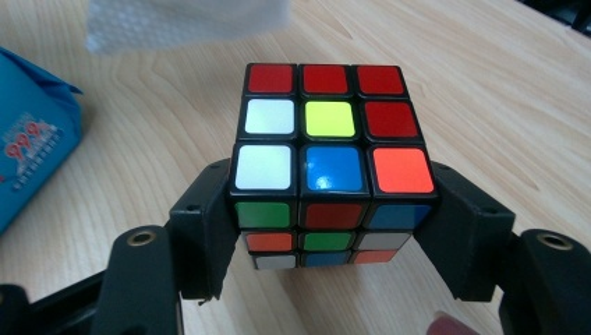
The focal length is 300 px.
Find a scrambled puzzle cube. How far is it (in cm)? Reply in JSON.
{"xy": [333, 191], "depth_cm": 7.0}
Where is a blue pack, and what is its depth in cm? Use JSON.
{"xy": [39, 108], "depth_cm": 15.5}
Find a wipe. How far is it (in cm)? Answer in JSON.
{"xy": [140, 24], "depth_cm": 12.4}
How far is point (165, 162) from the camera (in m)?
0.179
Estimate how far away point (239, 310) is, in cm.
13.4
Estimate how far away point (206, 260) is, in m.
0.066
